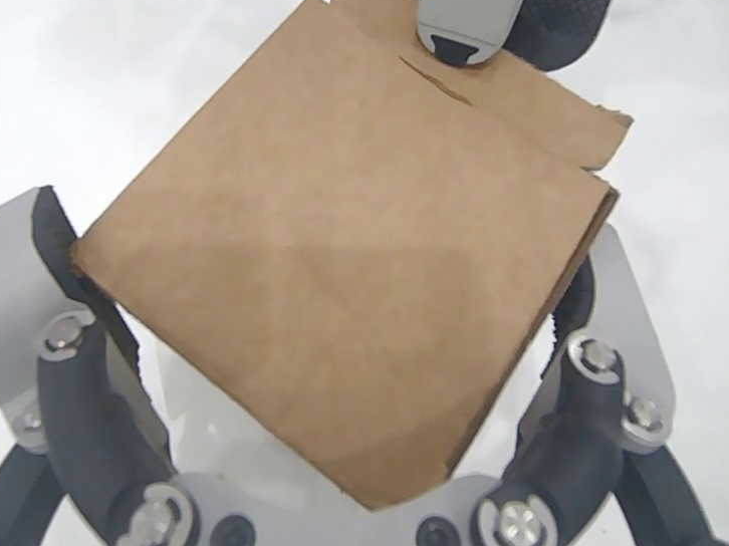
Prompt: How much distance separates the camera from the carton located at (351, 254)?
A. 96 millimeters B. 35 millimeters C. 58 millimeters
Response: A. 96 millimeters

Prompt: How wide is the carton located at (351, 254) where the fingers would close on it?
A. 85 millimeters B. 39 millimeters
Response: A. 85 millimeters

